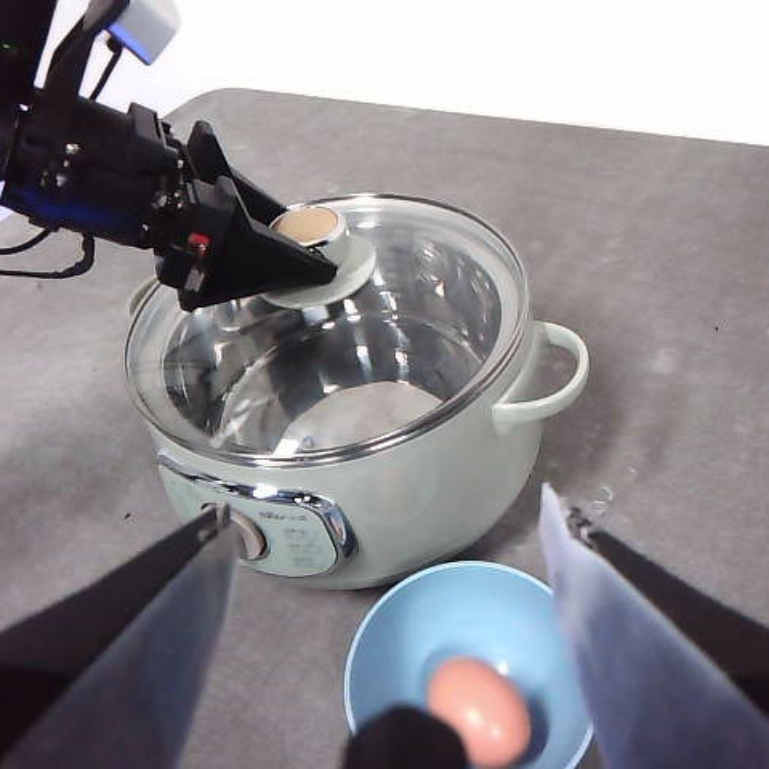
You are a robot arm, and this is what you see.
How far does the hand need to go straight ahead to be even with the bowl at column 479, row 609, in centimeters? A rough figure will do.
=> 21
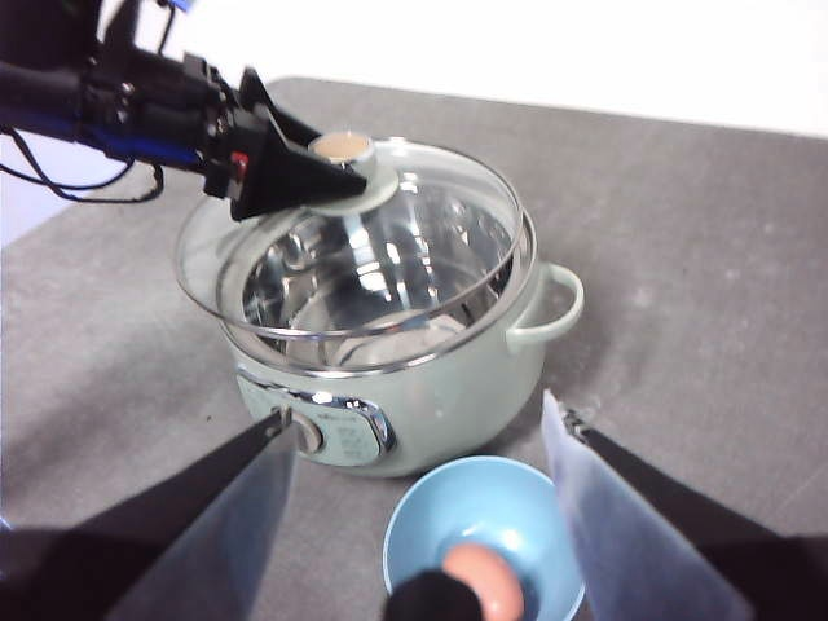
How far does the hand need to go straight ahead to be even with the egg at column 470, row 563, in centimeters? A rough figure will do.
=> 16
